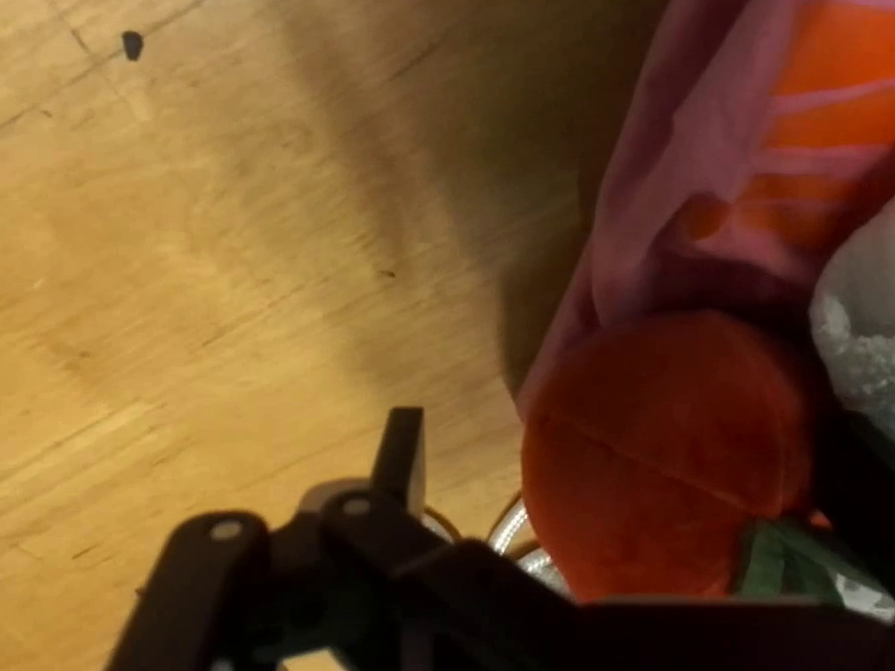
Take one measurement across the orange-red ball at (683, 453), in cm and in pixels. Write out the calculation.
True size ≈ 6.2 cm
Opposite edges: (522, 456), (813, 452)
Apparent size = √((813 − 522)² + (456 − 452)²) = 291 px
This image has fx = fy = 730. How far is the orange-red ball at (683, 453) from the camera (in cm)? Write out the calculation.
Distance from the camera = focal length × true size / apparent size = 730 × 6.2 / 291 = 15.6 cm
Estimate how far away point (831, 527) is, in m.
0.152
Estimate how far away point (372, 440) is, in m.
0.225
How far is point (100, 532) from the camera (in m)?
0.239
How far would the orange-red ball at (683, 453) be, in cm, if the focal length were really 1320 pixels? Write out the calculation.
Distance from the camera = focal length × true size / apparent size = 1320 × 6.2 / 291 = 28.1 cm
